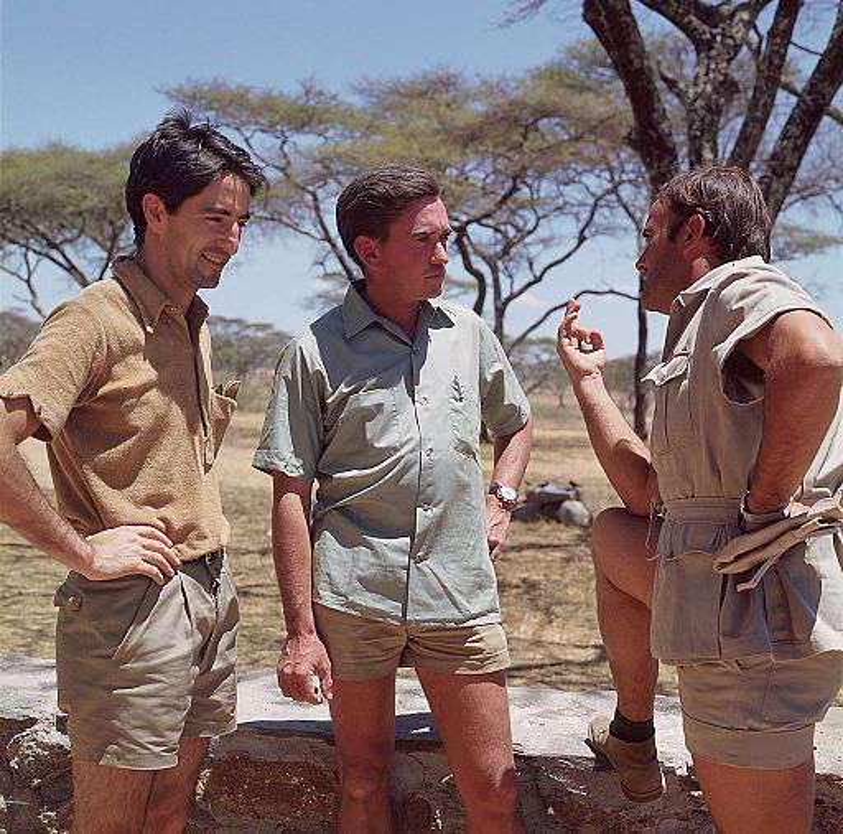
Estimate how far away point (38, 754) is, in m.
2.744
